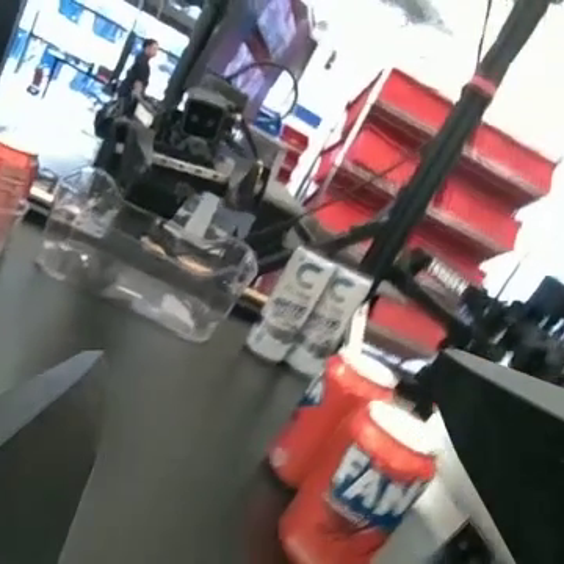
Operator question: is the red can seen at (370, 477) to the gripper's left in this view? No
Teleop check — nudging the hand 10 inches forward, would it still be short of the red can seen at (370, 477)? No
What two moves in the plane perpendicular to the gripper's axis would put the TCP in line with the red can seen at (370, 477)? 3.3 inches to the right and 6.6 inches down
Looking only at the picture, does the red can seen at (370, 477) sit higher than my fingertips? No
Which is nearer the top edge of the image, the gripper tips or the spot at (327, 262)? The spot at (327, 262)
